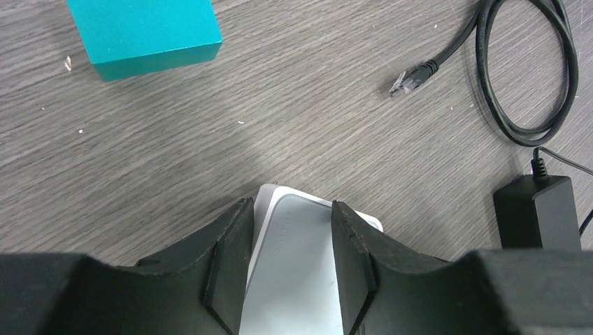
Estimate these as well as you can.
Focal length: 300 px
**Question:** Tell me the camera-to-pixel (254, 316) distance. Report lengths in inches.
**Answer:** 5.4 inches

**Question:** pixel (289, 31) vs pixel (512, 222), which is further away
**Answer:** pixel (512, 222)

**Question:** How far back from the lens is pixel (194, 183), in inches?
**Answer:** 5.7 inches

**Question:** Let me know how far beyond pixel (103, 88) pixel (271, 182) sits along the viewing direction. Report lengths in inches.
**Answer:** 1.3 inches

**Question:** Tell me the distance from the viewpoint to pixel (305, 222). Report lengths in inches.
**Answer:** 5.7 inches

